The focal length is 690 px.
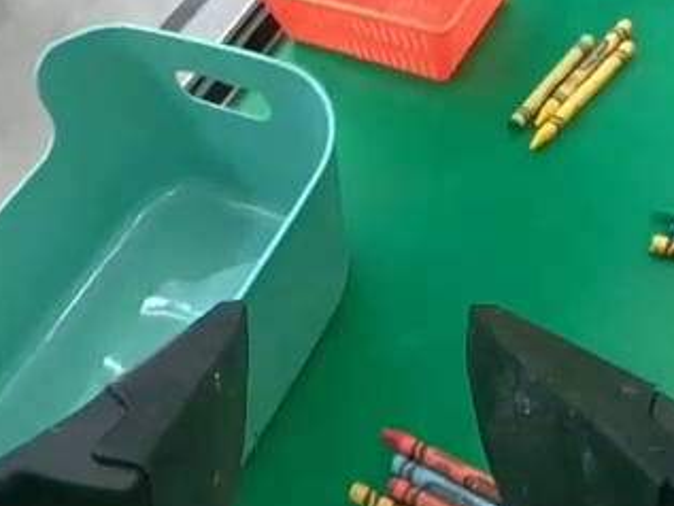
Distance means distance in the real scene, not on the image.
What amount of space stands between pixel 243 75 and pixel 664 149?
0.744 feet

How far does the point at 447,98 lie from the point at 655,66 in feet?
0.391

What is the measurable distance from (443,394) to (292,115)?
0.149 meters

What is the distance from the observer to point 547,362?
0.086 m

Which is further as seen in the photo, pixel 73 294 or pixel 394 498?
pixel 73 294

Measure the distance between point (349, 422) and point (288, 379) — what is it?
36 millimetres

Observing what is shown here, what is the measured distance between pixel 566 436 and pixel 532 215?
1.002ft

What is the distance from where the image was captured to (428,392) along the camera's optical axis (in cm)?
33.5

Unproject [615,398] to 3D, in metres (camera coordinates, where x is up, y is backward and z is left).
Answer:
(-0.015, -0.076, -0.029)

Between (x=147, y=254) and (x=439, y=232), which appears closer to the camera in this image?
(x=439, y=232)

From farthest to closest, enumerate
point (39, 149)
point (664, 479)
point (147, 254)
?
point (39, 149), point (147, 254), point (664, 479)

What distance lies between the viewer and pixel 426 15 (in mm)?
463

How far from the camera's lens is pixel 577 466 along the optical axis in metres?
0.076

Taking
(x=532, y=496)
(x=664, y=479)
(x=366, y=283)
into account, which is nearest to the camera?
(x=664, y=479)

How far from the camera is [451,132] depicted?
41.0 centimetres

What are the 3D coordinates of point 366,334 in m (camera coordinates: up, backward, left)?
(-0.041, -0.357, -0.014)

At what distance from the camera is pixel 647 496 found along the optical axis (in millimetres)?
64

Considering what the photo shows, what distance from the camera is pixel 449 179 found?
15.51 inches

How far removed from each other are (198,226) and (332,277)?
112 millimetres

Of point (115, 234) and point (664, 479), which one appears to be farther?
point (115, 234)

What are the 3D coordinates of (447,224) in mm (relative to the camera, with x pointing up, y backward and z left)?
(16, -380, -59)

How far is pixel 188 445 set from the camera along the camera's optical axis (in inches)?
2.72

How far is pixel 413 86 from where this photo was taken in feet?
1.430
